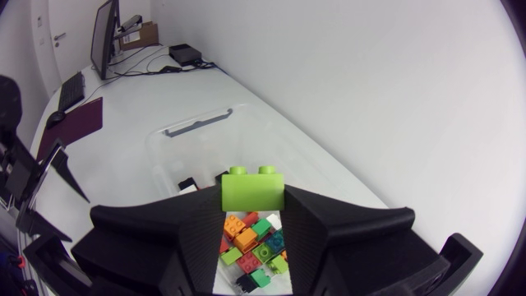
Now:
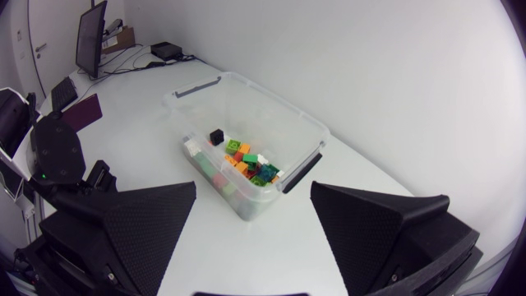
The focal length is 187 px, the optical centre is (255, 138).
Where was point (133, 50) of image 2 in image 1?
[151, 50]
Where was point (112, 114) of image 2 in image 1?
[112, 126]
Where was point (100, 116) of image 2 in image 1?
[100, 127]
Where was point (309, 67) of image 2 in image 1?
[348, 97]
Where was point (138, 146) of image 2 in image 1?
[132, 175]
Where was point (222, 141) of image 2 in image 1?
hidden
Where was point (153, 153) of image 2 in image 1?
[147, 187]
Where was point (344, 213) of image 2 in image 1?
on the gripper
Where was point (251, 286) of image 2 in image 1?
out of view
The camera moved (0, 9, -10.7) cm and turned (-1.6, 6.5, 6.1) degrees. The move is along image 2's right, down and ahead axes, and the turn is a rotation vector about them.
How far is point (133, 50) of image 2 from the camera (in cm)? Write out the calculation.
In image 1: (151, 50)
Lens distortion: too large to triangulate
Depth by eye ≈ 105.3 cm
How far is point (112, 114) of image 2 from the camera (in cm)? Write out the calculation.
In image 1: (112, 126)
Lens distortion: too large to triangulate
Depth by eye ≈ 53.0 cm
